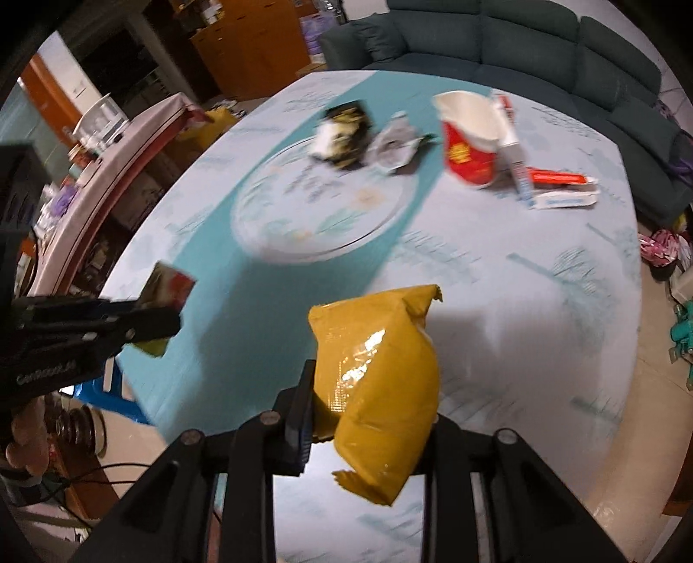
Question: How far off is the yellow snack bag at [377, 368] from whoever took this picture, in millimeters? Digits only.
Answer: 79

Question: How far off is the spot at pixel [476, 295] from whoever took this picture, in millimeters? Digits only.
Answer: 180

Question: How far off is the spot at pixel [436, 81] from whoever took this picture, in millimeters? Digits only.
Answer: 328

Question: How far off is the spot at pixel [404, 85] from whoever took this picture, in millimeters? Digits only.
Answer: 335

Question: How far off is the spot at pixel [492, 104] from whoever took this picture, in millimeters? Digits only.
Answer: 154

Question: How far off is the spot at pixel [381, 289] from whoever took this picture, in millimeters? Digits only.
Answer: 199

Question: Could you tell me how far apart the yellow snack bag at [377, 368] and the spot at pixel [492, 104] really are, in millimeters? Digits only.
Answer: 231

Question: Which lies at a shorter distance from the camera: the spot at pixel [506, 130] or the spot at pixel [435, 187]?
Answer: spot at pixel [506, 130]

